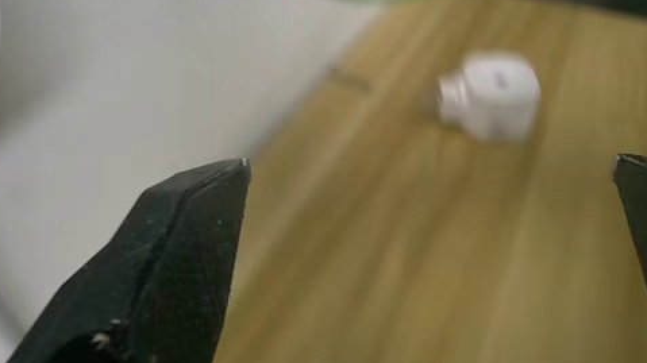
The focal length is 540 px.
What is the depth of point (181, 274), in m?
0.071
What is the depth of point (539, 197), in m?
0.382
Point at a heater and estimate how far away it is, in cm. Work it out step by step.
Location: (492, 96)
Edges: (436, 97), (540, 97)
Size in pixels = 540 - 436 = 104 px
True size ~ 8.2 cm
Depth = focal length * true size / size in pixels = 540 * 8.2 / 104 = 42.6 cm
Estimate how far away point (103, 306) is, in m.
0.060
